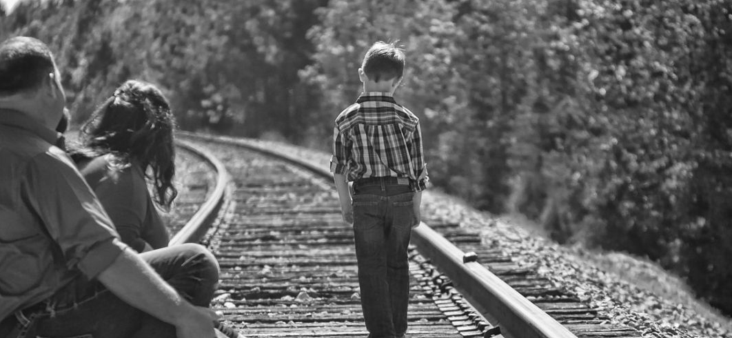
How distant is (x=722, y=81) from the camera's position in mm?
27681

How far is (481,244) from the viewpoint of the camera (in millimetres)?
16585

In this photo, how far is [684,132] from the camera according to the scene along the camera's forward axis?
97.6 feet

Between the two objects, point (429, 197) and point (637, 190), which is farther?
point (637, 190)

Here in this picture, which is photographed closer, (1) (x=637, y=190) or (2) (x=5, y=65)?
(2) (x=5, y=65)

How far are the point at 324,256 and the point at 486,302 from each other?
500 cm

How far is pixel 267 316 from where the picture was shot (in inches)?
441

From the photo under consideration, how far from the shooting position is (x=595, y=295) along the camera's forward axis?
1223 cm

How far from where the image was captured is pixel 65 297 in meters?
5.09

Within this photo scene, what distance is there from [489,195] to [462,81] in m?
3.40

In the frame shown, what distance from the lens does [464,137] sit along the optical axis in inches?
2090

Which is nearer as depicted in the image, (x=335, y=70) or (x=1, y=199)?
(x=1, y=199)

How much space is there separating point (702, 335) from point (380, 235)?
283cm

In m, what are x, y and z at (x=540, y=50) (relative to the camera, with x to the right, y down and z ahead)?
(4.39, -2.99, 47.07)

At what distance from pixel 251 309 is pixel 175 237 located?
2.81 meters

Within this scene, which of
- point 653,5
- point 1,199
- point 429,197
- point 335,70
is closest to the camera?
point 1,199

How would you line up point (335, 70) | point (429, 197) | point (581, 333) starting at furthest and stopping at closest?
1. point (335, 70)
2. point (429, 197)
3. point (581, 333)

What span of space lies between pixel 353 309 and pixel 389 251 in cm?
232

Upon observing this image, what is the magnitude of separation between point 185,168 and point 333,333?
29.8 metres

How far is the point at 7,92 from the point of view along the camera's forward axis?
4.93 metres

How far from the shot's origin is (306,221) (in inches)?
799

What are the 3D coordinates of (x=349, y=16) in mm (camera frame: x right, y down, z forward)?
(-635, -5955, 73456)

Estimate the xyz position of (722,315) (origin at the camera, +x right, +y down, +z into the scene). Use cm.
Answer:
(404, 166, 2120)
